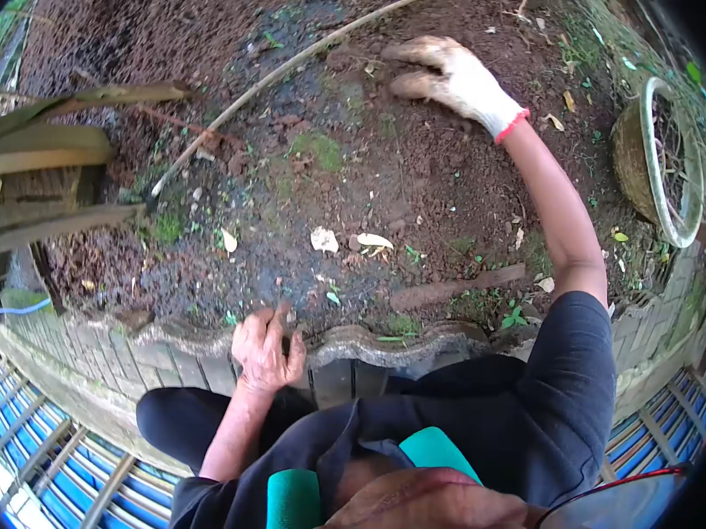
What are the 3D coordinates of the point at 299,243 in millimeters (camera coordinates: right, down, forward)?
(-77, -31, 386)

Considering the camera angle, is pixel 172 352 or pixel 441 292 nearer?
pixel 441 292

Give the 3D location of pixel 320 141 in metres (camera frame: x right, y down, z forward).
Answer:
(-0.041, -0.163, 0.331)

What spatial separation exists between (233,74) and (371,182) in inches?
10.43

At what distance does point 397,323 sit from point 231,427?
0.29 metres

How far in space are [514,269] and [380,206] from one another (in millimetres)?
256

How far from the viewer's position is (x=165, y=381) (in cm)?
67.9

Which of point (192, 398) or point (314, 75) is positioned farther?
point (192, 398)

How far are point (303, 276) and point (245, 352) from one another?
0.483 ft

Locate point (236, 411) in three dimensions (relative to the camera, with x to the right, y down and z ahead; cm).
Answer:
(-15.9, 20.9, 31.5)

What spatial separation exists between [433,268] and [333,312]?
16.4cm

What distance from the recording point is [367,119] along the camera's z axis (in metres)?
0.32

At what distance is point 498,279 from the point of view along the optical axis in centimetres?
39.0

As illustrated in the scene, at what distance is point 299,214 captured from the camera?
0.37m

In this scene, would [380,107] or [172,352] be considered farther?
[172,352]

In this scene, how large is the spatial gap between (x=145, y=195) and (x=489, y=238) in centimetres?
52.2

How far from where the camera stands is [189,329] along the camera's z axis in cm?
37.6

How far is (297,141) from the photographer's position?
33.0cm

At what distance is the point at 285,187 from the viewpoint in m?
0.35

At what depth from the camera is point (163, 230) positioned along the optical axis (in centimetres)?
35.0

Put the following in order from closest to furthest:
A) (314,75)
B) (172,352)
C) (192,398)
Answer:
1. (314,75)
2. (192,398)
3. (172,352)

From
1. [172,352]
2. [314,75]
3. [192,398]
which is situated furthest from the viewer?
[172,352]

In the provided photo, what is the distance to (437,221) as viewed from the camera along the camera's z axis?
36.2 cm
